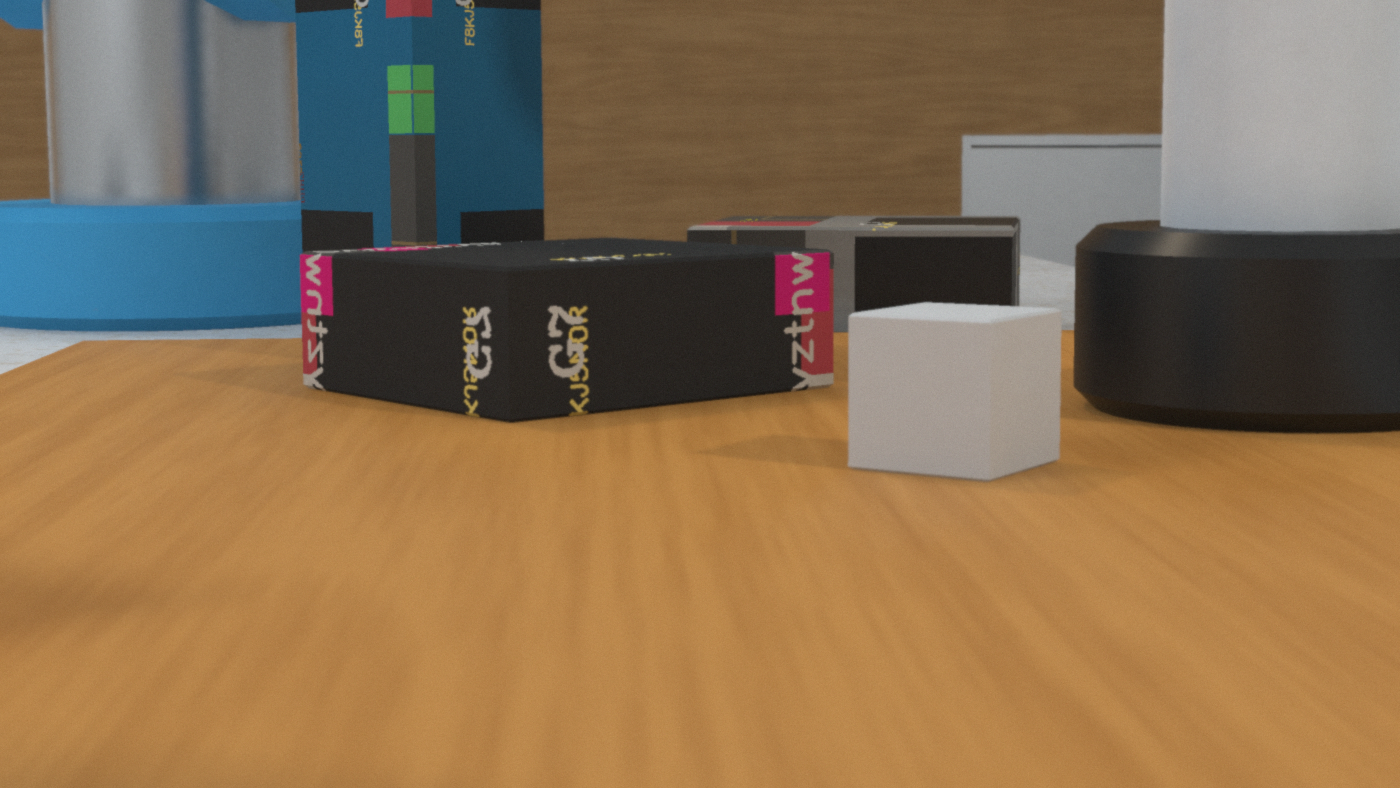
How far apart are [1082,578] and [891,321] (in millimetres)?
85

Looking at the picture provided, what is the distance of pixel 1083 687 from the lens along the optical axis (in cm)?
20.7

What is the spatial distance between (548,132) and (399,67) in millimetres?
2405

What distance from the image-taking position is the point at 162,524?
296mm

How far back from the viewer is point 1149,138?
1.43 m

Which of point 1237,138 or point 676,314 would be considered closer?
point 1237,138

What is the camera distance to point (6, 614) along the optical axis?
0.792 ft

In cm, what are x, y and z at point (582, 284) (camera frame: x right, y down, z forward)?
(-2.2, -2.1, 40.4)

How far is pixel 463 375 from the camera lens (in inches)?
16.00

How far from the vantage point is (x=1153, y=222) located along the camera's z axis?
1.394 feet

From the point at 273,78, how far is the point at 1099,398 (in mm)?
334

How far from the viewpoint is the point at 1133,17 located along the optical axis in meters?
3.11

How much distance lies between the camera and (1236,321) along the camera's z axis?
1.229 ft

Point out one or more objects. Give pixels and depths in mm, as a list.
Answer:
- box (566, 324): 402 mm

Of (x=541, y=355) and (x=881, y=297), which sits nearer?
(x=541, y=355)

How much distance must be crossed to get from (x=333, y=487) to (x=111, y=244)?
30.3 cm

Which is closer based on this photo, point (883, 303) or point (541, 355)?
point (541, 355)

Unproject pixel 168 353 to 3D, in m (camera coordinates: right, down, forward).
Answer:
(-0.131, -0.010, 0.528)
